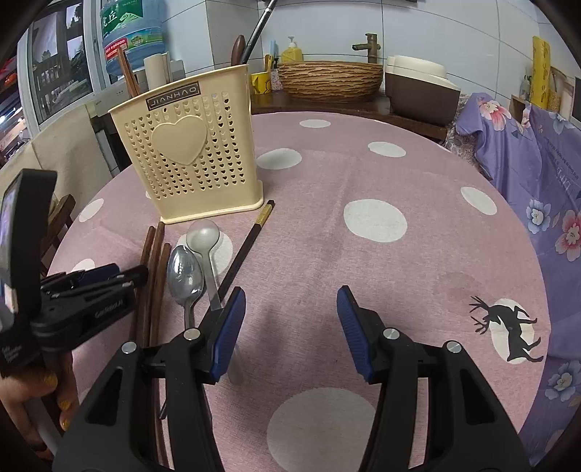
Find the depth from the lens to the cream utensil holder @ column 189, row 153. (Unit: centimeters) 18.9 centimeters.
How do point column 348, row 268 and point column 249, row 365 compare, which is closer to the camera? Point column 249, row 365.
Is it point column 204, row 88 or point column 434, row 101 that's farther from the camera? Point column 434, row 101.
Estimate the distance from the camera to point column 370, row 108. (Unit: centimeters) 57.1 centimeters.
